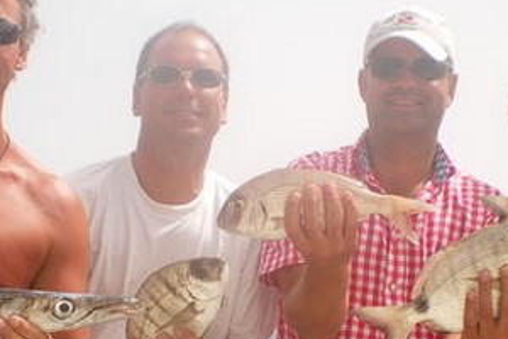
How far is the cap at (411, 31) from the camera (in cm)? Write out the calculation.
Opposite edges: (363, 43), (454, 46)
Real size ≈ 16.9 cm
Apparent size = √((454 - 363)² + (46 - 43)²) = 91 px
Focal length ≈ 1110 px
Depth = focal length · real size / apparent size = 1110 · 16.9 / 91 = 206.1 cm
